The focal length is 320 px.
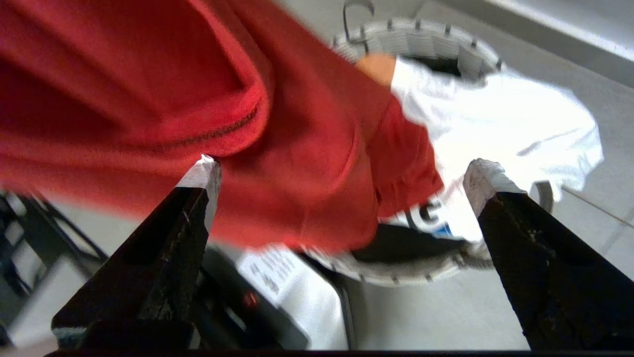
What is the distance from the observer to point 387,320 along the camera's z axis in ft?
2.41

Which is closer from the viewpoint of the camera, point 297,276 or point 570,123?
point 570,123

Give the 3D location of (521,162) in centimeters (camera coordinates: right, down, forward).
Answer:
(21.3, -1.9, 33.8)

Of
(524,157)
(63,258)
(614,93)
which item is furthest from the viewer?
(614,93)

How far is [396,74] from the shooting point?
1.389 feet

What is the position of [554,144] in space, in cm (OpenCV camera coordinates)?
(25.3, -3.9, 34.3)

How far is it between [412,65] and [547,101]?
0.16 meters

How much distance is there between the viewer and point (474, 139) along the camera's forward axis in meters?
0.37

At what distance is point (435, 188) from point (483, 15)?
1.796ft

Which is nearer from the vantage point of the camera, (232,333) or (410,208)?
(410,208)

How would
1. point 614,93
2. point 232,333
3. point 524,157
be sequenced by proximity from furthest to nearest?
1. point 614,93
2. point 232,333
3. point 524,157

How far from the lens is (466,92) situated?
38.0 centimetres

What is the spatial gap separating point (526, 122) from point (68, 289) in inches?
23.34

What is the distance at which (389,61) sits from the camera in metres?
0.43

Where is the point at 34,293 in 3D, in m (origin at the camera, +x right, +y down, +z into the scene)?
(-0.392, 0.155, 0.435)

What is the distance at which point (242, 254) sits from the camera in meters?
0.58

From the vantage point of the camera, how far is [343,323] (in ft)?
1.75

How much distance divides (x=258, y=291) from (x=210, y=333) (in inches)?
4.15

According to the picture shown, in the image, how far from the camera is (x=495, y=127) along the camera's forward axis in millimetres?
363

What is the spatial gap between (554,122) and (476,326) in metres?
0.51

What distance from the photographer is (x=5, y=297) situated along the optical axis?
0.44m

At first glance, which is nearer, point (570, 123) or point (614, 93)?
point (570, 123)

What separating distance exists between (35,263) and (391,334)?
26.46 inches
